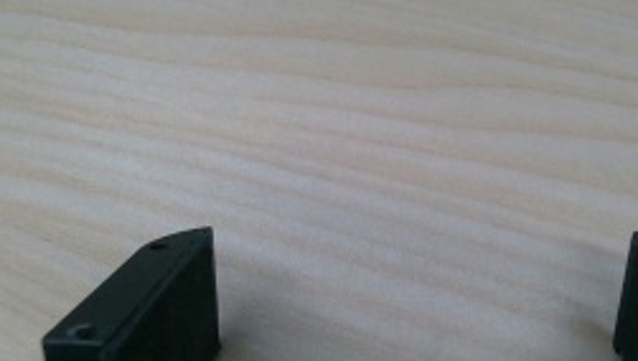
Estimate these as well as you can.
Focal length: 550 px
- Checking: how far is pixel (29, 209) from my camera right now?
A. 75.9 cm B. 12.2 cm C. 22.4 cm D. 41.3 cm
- B
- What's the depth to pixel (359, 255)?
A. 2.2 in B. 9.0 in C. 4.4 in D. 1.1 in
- C
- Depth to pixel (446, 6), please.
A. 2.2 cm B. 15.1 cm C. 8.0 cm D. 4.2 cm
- B
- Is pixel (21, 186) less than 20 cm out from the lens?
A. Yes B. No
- A
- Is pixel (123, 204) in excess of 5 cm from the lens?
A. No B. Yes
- B
